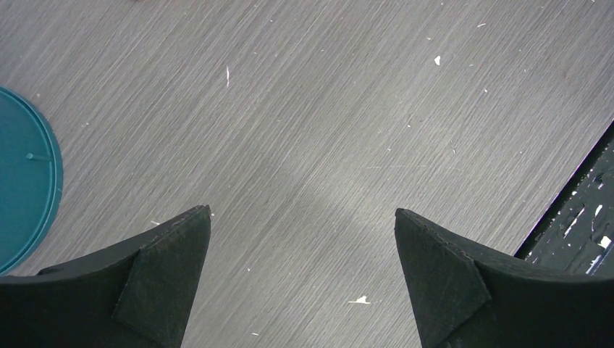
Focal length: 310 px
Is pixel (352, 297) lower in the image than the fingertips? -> yes
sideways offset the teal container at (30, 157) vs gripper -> 29.6 cm left
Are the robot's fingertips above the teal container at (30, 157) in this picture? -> no
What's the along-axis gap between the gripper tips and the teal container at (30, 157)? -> 14.8 cm
